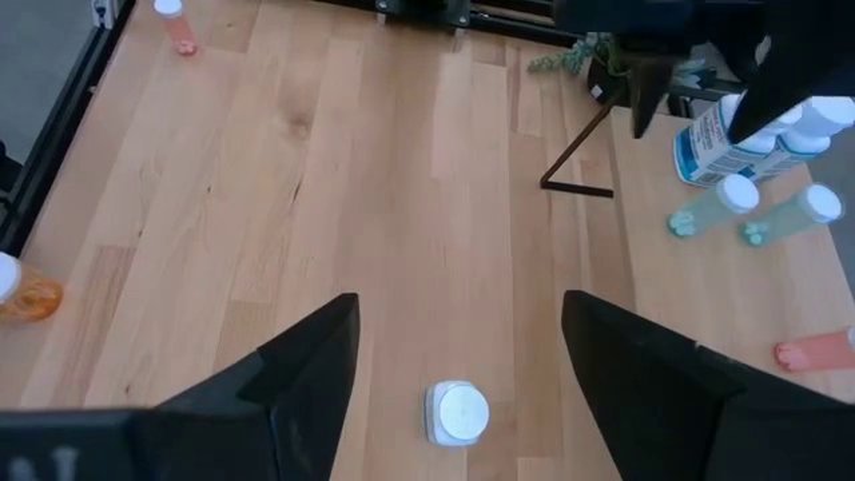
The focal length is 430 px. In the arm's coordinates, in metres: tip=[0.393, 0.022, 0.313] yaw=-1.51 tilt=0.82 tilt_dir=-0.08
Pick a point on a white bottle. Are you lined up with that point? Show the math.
White bottle: pixel (458, 410)
Spot straight below the gripper: (384, 405)
Error right in the picture ≈ 0.051 m
Error up in the picture ≈ -0.009 m
Picture right, in the arm's axes = (cos(yaw), sin(yaw)) = (cos(-1.51), sin(-1.51)) = (0.061, -0.998)
Picture up, in the arm's axes = (-sin(yaw), cos(yaw)) = (0.998, 0.061)
Move = error right × picture right + error up × picture up = 0.051 × (0.061, -0.998) + (-0.009) × (0.998, 0.061) = (-0.006, -0.051) m
Target = tip + move = (0.393, 0.022) + (-0.006, -0.051) = (0.387, -0.029) m
Length of the move = √((-0.006)² + (-0.051)²) = 0.051 m
Lined up (within 0.02 m)? 0.051 ≥ 0.02, so no
